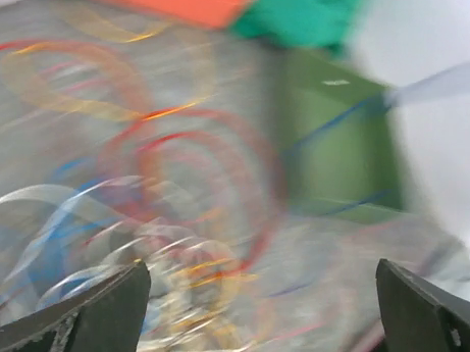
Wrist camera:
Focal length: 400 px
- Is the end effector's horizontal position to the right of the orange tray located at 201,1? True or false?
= True
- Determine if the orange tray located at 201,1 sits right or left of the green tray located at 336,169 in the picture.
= left
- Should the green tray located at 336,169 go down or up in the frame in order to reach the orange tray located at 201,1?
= up
